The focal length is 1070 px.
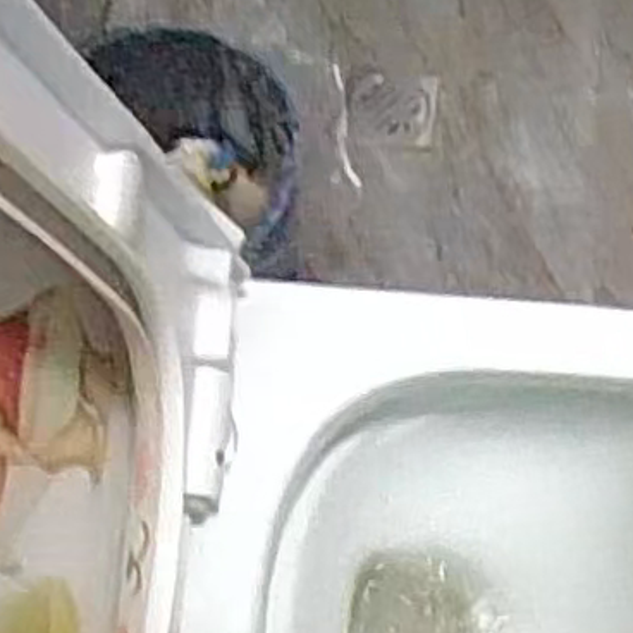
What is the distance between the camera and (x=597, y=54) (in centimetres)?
114.4

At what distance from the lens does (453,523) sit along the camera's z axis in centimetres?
74.1

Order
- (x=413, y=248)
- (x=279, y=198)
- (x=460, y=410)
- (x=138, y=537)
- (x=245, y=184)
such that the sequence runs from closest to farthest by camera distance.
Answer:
(x=138, y=537), (x=460, y=410), (x=279, y=198), (x=245, y=184), (x=413, y=248)

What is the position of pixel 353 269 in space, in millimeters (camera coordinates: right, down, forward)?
(40, -49, 1103)

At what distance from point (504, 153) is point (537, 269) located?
14.0 centimetres

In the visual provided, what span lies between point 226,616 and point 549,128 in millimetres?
715

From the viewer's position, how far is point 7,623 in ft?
1.48

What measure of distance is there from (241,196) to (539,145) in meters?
0.34

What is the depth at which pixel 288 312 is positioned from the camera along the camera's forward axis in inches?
25.39

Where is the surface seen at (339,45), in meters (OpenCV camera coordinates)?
(0.027, -0.299, 1.184)

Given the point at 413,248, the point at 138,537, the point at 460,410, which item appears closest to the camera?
the point at 138,537

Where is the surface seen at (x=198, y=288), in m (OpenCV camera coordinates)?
(-0.060, -0.015, 0.578)

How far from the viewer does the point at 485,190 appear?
1.12 metres

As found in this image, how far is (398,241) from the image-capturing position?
1.10 m

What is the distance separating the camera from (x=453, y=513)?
0.74m

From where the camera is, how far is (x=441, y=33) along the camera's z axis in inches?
46.45

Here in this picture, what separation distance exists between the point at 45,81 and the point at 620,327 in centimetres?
36.1

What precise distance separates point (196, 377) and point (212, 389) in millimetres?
10

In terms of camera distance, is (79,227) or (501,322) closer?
(79,227)

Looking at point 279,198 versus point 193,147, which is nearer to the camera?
point 279,198

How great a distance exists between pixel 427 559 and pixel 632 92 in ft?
2.04

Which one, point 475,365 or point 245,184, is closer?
point 475,365

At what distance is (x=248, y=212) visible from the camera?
0.97 meters
